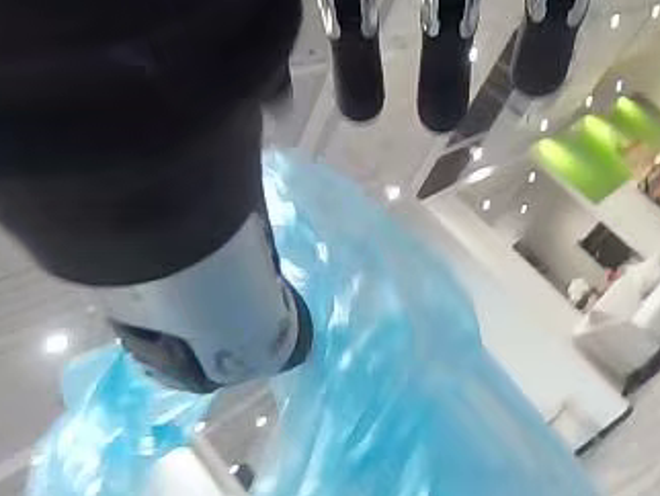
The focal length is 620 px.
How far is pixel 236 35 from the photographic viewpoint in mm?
63

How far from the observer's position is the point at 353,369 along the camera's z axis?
0.553ft

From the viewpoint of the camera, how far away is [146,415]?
21.1 centimetres

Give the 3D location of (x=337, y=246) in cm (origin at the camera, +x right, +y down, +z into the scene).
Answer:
(0.2, -0.1, 18.4)

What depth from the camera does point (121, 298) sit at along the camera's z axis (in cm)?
11.3

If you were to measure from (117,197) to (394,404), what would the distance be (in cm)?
11.0

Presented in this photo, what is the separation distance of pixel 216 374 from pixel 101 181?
7.8cm

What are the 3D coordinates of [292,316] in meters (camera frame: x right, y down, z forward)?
(-0.009, 0.016, 0.150)

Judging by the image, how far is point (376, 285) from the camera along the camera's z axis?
0.177 metres

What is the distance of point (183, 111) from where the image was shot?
2.49 inches

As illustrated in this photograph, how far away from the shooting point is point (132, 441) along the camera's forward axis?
0.212 m

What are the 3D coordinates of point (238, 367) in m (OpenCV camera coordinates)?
(-0.019, 0.025, 0.138)

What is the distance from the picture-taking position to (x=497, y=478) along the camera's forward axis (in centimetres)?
16.3

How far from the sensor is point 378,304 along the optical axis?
0.572 feet

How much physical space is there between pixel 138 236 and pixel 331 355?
85mm
